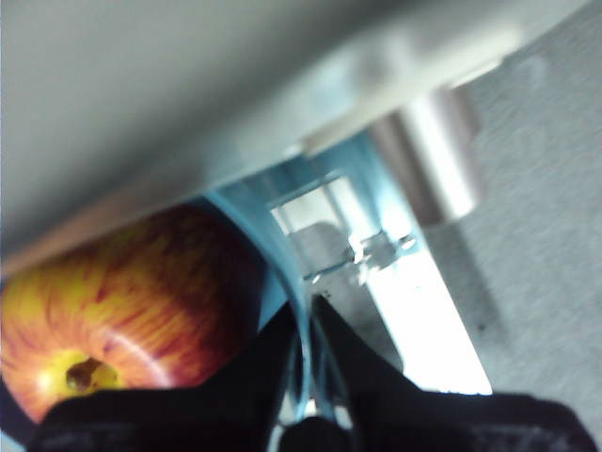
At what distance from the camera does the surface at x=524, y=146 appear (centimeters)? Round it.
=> 20 centimeters
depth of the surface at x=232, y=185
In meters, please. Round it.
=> 0.11 meters
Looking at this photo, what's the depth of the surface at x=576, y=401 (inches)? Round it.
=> 9 inches
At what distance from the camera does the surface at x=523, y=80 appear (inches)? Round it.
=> 8 inches
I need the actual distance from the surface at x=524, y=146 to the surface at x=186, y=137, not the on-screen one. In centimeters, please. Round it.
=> 18 centimeters
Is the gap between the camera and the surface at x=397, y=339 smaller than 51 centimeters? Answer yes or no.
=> Yes
